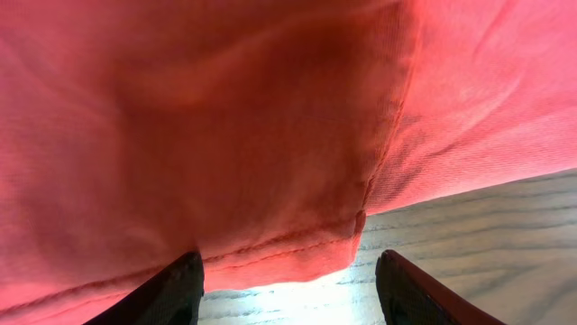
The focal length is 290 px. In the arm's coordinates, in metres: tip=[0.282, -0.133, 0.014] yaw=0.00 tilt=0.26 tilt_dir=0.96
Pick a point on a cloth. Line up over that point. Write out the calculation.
Cloth: at (225, 125)
Spot straight below the gripper: (280, 236)
Offset right in the image ≈ -0.019 m
Offset up in the image ≈ 0.044 m
Image right, in the arm's axes = (cos(yaw), sin(yaw)) = (cos(0.00), sin(0.00)) = (1.000, 0.000)
Image up, in the arm's axes = (-sin(yaw), cos(yaw)) = (0.000, 1.000)
Move = offset right * image right + offset up * image up = -0.019 * (1.000, 0.000) + 0.044 * (0.000, 1.000) = (-0.019, 0.044) m
Goal = tip + move = (0.282, -0.133) + (-0.019, 0.044) = (0.263, -0.089) m
Distance to move = sqrt((-0.019)^2 + 0.044^2) = 0.048 m
Lined up before the move (within 0.02 m)? 0.048 >= 0.02, so no
